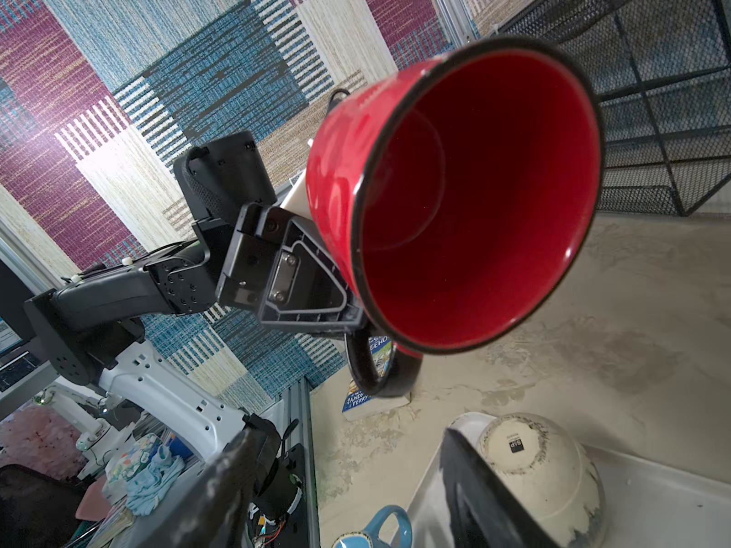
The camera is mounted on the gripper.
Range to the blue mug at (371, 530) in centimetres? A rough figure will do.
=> About 29 cm
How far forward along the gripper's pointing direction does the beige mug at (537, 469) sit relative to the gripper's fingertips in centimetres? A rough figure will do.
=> About 9 cm
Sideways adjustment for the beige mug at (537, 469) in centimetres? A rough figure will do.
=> Right: 16 cm
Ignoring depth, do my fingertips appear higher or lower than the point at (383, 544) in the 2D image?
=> Higher
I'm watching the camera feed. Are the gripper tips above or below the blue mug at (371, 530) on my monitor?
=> Above
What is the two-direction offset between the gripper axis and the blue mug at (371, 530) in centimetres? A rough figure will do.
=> Right: 2 cm, then down: 25 cm
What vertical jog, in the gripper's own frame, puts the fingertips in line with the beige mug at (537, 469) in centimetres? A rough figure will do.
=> Down: 16 cm
